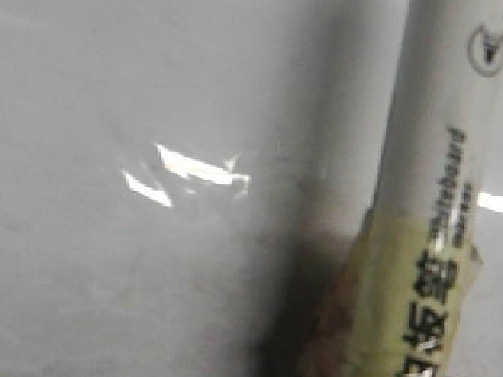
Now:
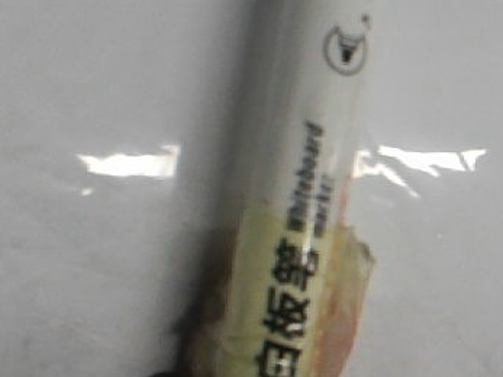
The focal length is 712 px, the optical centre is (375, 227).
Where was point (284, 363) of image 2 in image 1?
moved
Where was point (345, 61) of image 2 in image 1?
moved
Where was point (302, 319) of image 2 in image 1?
moved
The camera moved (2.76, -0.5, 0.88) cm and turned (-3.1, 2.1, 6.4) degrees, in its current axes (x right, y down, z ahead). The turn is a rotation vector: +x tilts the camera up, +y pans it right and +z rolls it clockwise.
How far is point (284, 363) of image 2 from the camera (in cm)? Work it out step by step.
In image 1: it moved, so can't triangulate
Depth ≈ 10.1 cm
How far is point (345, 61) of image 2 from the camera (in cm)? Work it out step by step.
In image 1: it moved, so can't triangulate
Depth ≈ 10.0 cm
